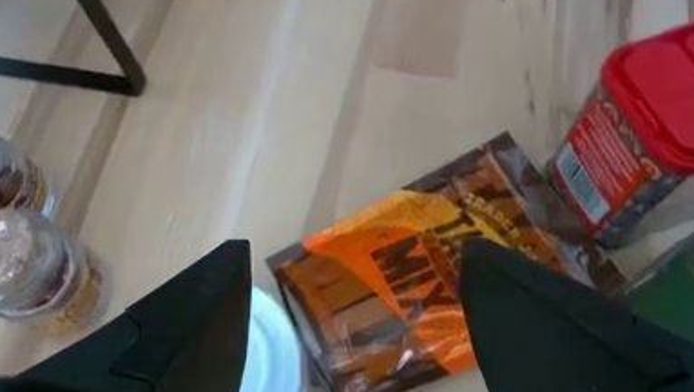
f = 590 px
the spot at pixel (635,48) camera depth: 20 cm
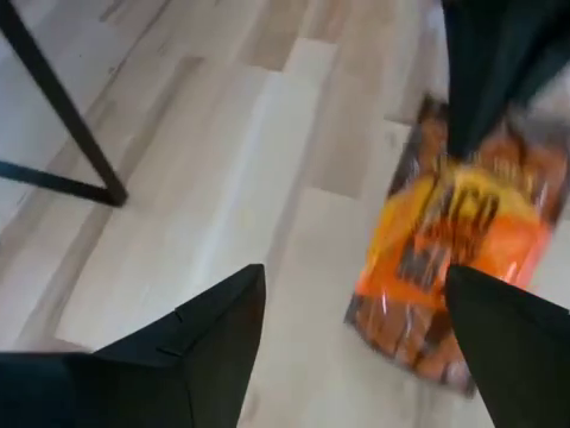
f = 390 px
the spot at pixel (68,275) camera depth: 24 cm
